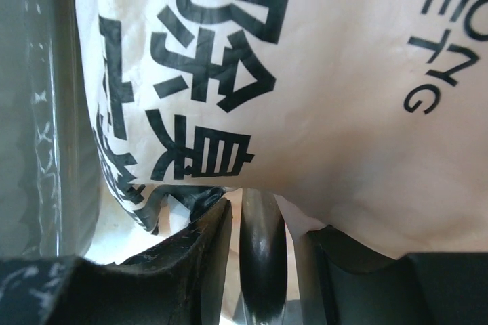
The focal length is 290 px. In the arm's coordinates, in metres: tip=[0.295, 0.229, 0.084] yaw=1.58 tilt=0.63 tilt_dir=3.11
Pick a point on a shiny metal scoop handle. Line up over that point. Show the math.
Shiny metal scoop handle: pixel (263, 233)
Going straight down, the gripper lands at: (262, 204)
Error right in the picture ≈ 0.000 m
Error up in the picture ≈ 0.003 m
Picture right, in the arm's axes = (cos(yaw), sin(yaw)) = (cos(1.58), sin(1.58)) = (-0.009, 1.000)
Picture up, in the arm's axes = (-sin(yaw), cos(yaw)) = (-1.000, -0.009)
Move = error right * picture right + error up * picture up = 0.000 * (-0.009, 1.000) + 0.003 * (-1.000, -0.009) = (-0.003, 0.000) m
Goal = tip + move = (0.295, 0.229) + (-0.003, 0.000) = (0.292, 0.229) m
Distance to move = sqrt((-0.003)^2 + 0.000^2) = 0.003 m
Lined up to begin with (within 0.02 m)? 0.003 < 0.02, so yes
